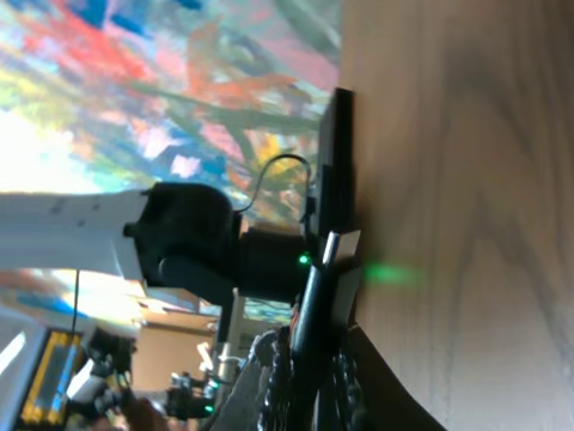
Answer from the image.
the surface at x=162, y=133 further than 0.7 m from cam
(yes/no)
yes
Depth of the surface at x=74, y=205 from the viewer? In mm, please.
about 310 mm
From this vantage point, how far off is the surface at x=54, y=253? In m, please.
about 0.301 m
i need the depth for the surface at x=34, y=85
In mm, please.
about 1024 mm
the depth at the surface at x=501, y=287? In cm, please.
about 14.4 cm
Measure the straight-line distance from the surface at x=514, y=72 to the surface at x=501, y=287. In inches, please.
about 3.5 in
